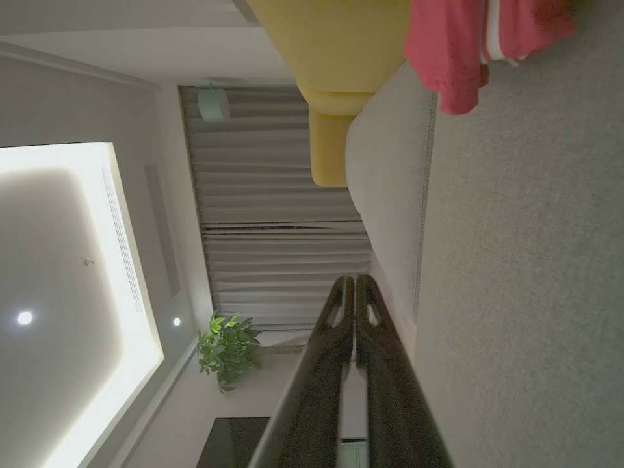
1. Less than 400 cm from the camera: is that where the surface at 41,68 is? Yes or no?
Yes
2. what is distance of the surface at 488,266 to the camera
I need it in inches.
Roughly 8.2 in
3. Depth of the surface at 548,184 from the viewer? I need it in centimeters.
Roughly 15.4 cm
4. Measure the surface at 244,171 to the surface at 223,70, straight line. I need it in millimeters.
Roughly 1245 mm
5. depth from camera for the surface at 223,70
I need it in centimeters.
Roughly 275.1 cm
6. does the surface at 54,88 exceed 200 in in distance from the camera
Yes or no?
No
